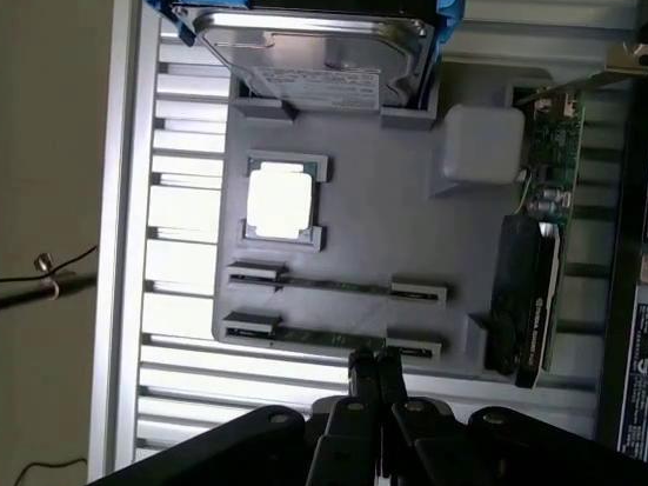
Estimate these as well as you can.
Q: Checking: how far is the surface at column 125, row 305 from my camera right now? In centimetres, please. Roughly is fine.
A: 35 cm.
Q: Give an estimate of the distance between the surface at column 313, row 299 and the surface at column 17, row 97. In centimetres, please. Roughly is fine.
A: 135 cm.
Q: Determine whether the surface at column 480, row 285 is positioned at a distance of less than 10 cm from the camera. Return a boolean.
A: False
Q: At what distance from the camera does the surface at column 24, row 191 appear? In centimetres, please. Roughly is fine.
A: 130 cm.
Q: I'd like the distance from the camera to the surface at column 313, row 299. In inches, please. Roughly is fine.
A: 13 in.
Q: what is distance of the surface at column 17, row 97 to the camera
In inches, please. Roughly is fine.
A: 51 in.
